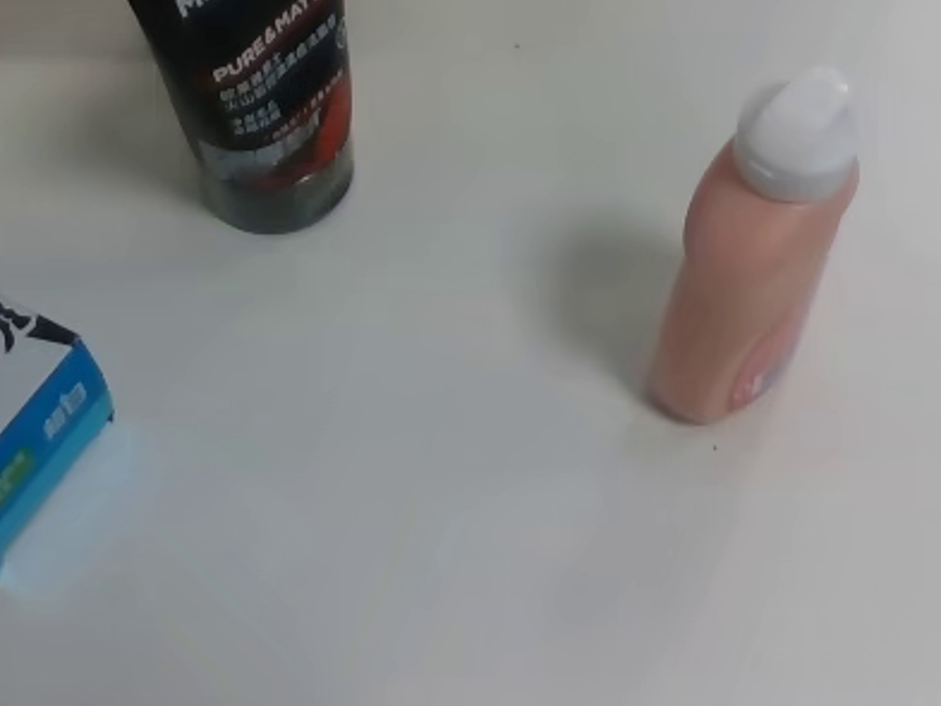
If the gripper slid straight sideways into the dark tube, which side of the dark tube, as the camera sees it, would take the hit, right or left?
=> right
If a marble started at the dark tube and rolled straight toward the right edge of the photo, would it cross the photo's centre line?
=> yes
